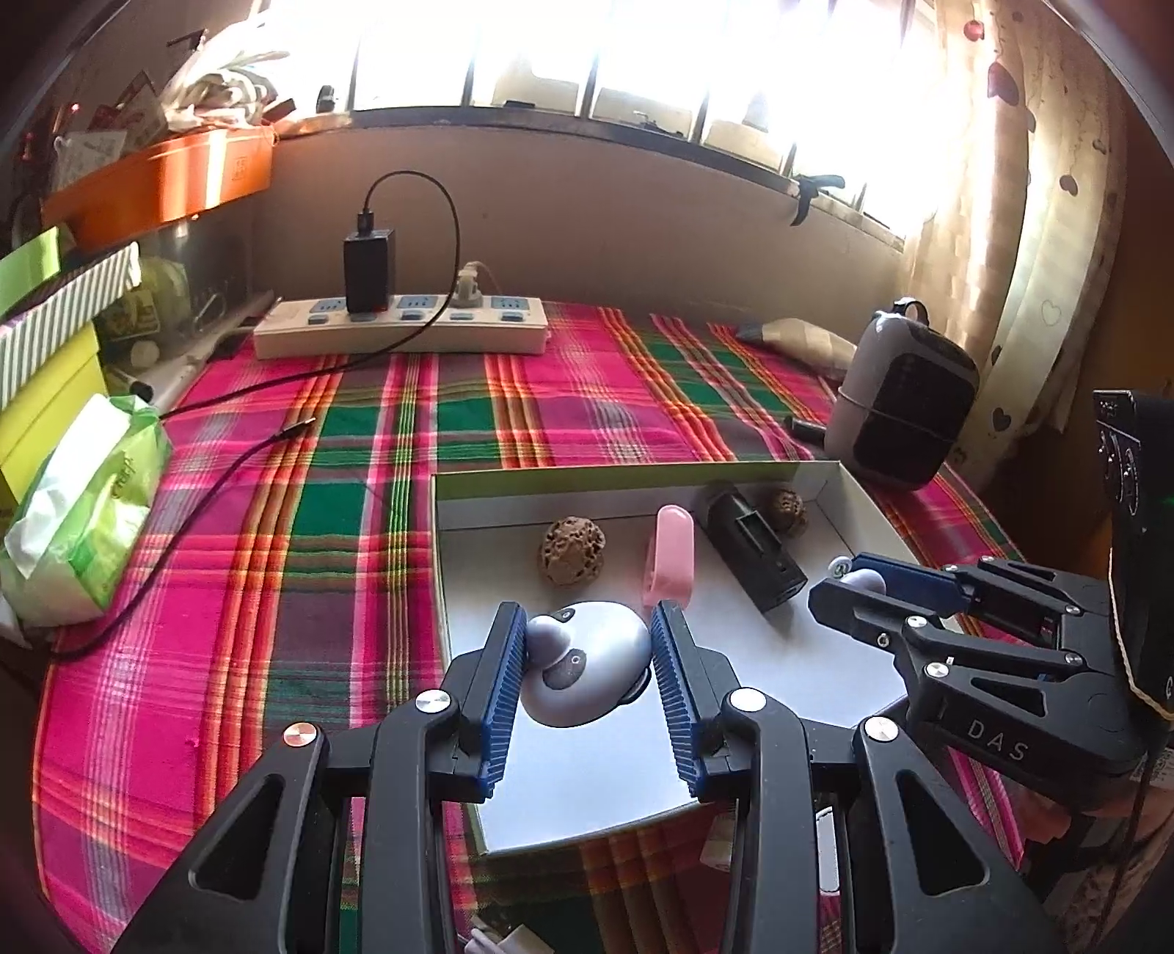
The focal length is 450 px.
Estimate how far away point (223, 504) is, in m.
0.185
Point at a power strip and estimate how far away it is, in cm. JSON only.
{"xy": [320, 326], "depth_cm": 29.8}
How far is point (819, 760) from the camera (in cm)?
6.2
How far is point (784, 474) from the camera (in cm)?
24.8
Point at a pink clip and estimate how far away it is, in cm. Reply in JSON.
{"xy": [670, 548], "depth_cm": 19.2}
